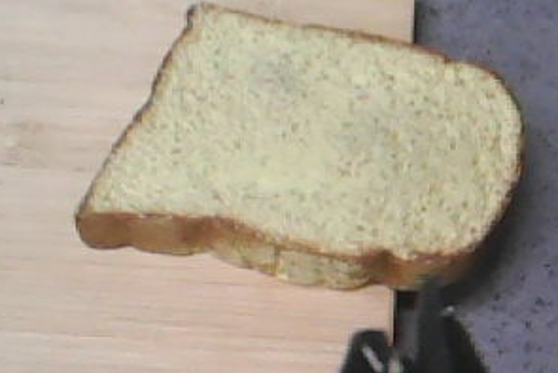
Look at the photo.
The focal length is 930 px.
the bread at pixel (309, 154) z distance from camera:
0.33 metres
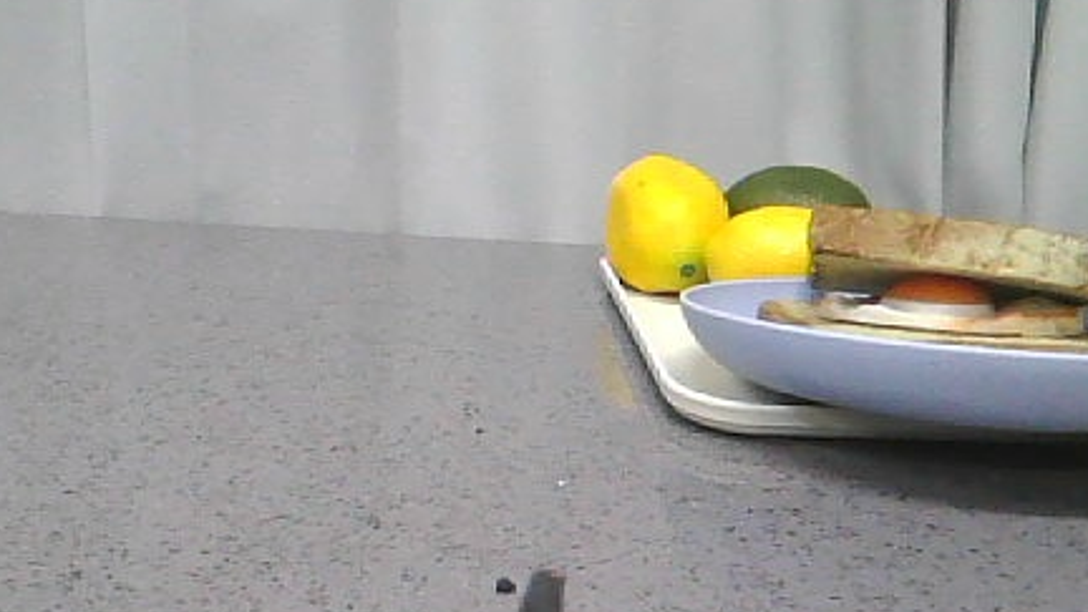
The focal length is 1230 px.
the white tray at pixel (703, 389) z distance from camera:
0.50 metres
